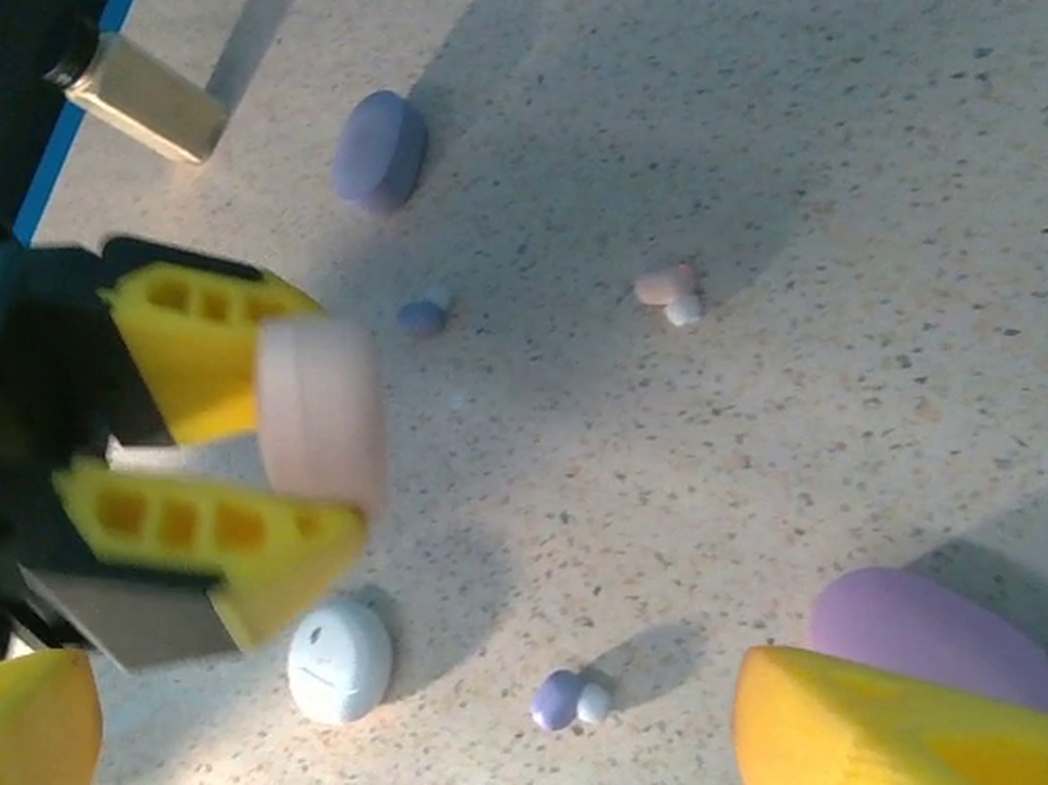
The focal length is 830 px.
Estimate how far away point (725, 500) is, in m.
0.275
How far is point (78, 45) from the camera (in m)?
0.453
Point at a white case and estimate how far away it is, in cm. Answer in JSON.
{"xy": [339, 662], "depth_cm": 32.7}
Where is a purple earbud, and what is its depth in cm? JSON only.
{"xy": [570, 697], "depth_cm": 27.7}
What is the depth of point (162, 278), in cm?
19.5
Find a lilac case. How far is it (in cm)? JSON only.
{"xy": [935, 634], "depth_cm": 20.8}
